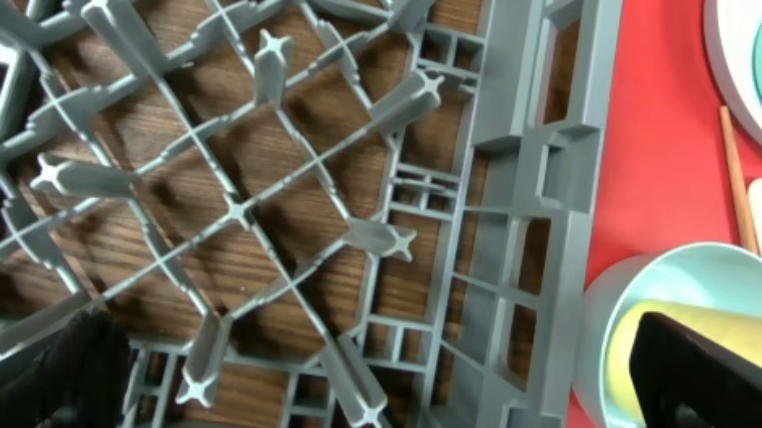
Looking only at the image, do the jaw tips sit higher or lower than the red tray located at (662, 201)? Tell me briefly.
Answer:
The jaw tips are lower in the image.
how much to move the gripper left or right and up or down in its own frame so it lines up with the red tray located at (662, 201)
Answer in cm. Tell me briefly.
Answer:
You'd move 15.8 cm to the right and 8.1 cm down.
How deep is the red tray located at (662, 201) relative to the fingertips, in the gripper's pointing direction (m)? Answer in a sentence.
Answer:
Along the gripper's pointing direction, the red tray located at (662, 201) lies ahead of the fingertips by 0.182 m.
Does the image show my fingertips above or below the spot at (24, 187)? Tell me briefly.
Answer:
In the image, the fingertips are below the spot at (24, 187).
